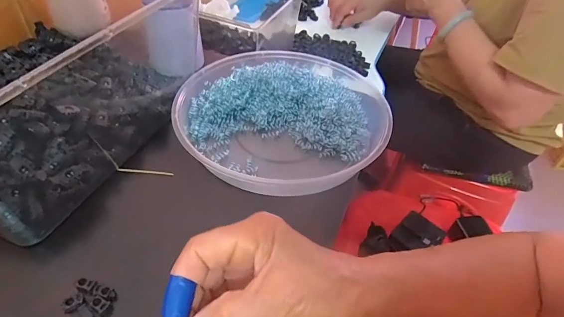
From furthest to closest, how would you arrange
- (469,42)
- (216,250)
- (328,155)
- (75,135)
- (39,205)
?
(469,42)
(328,155)
(75,135)
(39,205)
(216,250)

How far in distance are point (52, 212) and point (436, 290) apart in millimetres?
312

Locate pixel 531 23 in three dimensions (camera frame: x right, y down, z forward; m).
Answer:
(0.362, -0.196, 0.528)

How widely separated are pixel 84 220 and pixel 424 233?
51.7 centimetres

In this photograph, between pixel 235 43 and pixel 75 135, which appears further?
pixel 235 43

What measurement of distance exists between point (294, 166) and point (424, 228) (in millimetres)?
353

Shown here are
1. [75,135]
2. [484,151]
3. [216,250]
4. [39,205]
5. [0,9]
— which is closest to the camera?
[216,250]

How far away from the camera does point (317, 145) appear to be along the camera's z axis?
15.86 inches

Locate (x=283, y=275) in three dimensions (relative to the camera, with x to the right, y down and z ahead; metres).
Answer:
(0.001, 0.064, 0.198)

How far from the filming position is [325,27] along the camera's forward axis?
2.846 feet

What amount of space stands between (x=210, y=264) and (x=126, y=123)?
23.0 centimetres

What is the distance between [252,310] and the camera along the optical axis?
7.45 inches

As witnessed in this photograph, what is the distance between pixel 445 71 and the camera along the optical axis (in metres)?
0.714

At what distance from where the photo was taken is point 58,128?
0.343 m

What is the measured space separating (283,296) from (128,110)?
0.935ft

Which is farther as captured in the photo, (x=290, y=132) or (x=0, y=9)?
(x=0, y=9)

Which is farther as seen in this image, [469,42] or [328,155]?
[469,42]

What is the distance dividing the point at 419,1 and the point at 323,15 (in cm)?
24.1

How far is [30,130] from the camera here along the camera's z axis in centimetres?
32.9

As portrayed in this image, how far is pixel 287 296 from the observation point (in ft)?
0.627

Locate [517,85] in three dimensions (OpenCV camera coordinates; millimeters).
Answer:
(349, -108, 538)

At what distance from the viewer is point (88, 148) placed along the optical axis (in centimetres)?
34.8

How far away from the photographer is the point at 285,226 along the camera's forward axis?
221mm
